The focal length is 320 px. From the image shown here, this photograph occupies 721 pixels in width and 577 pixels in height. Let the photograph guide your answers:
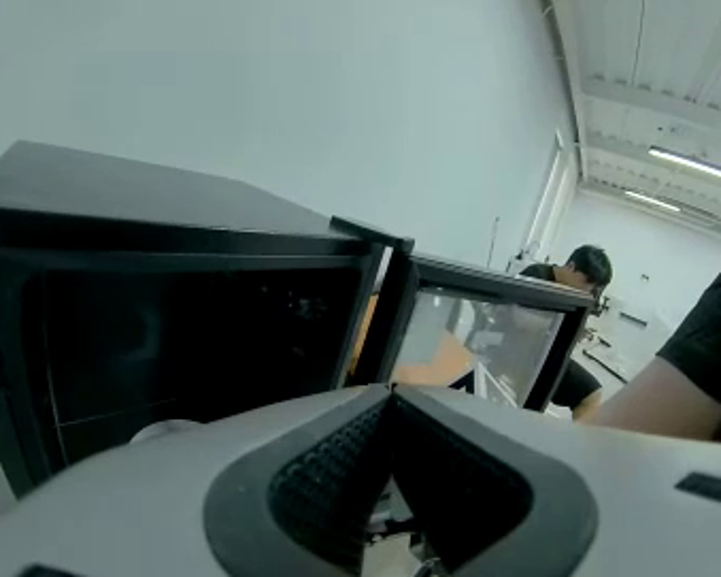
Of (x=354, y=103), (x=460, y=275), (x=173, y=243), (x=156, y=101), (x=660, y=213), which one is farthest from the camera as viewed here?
(x=660, y=213)

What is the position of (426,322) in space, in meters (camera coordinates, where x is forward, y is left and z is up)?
(0.423, -0.086, -0.046)

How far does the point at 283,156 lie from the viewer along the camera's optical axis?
0.820m

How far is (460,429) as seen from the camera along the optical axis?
82mm

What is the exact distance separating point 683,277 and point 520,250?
3.232m

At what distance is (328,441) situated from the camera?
0.085 meters

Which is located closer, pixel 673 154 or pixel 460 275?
pixel 460 275

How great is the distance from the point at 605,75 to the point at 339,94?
10.310 feet

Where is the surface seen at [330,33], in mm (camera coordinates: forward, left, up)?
(710, 96, 695)

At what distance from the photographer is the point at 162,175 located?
0.392 m

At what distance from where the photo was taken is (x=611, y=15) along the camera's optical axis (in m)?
1.395

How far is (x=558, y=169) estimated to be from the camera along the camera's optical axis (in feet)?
10.753

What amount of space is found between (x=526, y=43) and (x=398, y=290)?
2223mm

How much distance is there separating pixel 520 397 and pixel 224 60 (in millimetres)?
929

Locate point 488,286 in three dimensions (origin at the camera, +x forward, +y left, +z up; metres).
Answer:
(0.412, -0.169, -0.001)

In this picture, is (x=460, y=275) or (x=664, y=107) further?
(x=664, y=107)

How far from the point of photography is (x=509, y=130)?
1848mm

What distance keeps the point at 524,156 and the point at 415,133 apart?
1.618 metres

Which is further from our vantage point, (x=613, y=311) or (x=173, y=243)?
(x=613, y=311)

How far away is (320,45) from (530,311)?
2.712ft

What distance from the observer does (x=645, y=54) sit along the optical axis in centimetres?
158.8

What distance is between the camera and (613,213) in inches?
166.33

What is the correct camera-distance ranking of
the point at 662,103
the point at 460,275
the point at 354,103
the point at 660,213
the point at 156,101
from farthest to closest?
the point at 660,213, the point at 662,103, the point at 354,103, the point at 156,101, the point at 460,275
